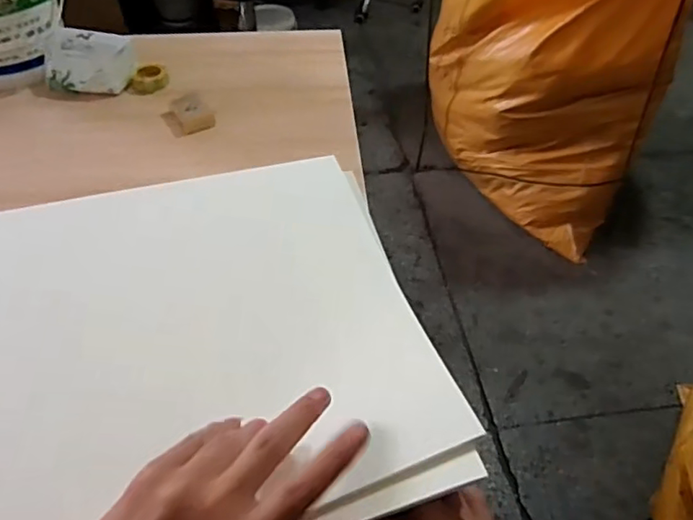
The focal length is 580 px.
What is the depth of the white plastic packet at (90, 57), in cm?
105.5
